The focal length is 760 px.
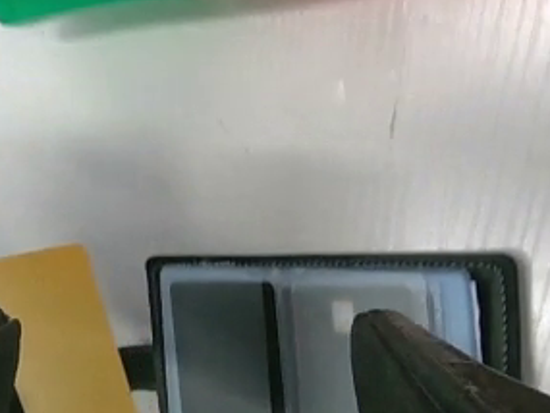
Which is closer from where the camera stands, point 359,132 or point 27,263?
point 27,263

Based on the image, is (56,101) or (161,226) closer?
(161,226)

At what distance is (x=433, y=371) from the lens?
0.106m

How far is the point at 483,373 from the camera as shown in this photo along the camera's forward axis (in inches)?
4.16

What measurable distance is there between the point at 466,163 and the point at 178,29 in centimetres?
13.7

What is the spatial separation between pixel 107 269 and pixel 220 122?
0.098m

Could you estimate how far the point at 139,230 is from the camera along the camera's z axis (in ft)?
1.104

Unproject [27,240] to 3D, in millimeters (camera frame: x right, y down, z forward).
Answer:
(-132, 18, 392)

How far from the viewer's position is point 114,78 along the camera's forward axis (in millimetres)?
342

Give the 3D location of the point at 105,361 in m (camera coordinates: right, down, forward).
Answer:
(-0.050, 0.046, 0.219)

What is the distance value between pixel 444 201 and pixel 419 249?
0.018 m

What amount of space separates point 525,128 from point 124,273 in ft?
0.623

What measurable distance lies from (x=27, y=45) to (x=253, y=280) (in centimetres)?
19.1

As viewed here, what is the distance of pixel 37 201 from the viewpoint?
1.263 ft

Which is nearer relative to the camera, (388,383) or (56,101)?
(388,383)

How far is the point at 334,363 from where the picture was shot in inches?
10.24

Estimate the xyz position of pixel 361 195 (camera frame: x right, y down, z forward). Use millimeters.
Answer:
(29, -4, 264)

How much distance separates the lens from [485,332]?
0.229 metres

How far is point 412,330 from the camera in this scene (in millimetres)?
124

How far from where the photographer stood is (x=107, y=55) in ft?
1.127

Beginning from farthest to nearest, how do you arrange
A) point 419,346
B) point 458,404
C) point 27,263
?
1. point 27,263
2. point 419,346
3. point 458,404

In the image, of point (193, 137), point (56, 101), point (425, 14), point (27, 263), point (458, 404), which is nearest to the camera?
point (458, 404)

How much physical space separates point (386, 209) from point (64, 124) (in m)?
0.182
